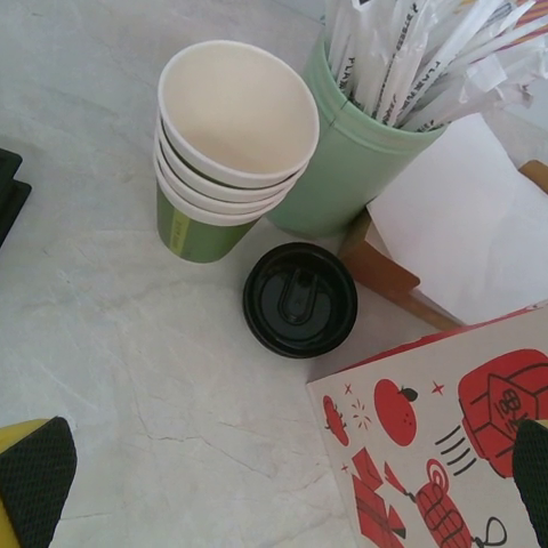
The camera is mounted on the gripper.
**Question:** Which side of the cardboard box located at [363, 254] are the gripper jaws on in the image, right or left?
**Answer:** left

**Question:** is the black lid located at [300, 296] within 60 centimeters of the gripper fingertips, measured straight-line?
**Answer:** yep

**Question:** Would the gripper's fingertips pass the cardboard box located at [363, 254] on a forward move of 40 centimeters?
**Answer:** yep

